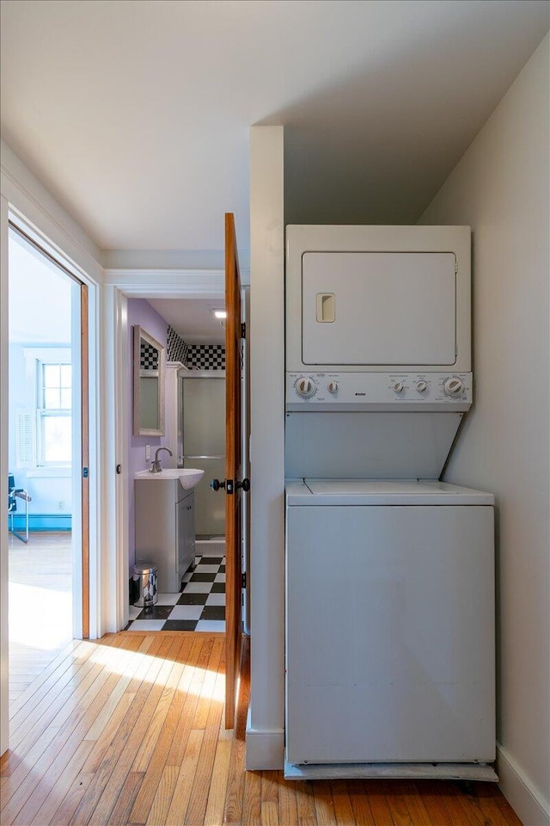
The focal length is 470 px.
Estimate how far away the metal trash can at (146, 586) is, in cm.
314.5
